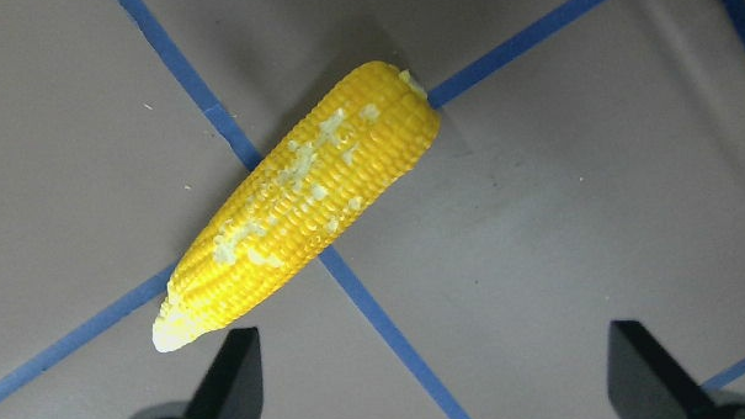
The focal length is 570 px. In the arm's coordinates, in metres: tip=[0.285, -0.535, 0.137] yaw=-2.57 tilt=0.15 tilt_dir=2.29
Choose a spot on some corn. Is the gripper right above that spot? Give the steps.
Corn: pixel (373, 126)
Where the gripper would land: (404, 176)
Offset right in the picture ≈ -0.015 m
Offset up in the picture ≈ 0.039 m
Picture right, in the arm's axes = (cos(yaw), sin(yaw)) = (cos(-2.57), sin(-2.57)) = (-0.841, -0.541)
Picture up, in the arm's axes = (-sin(yaw), cos(yaw)) = (0.541, -0.841)
Move = offset right * picture right + offset up * picture up = -0.015 * (-0.841, -0.541) + 0.039 * (0.541, -0.841) = (0.034, -0.025) m
New position = tip + move = (0.285, -0.535) + (0.034, -0.025) = (0.319, -0.560) m
Distance to move = sqrt(0.034^2 + (-0.025)^2) = 0.042 m
Lined up (within 0.02 m)? 0.042 >= 0.02, so no
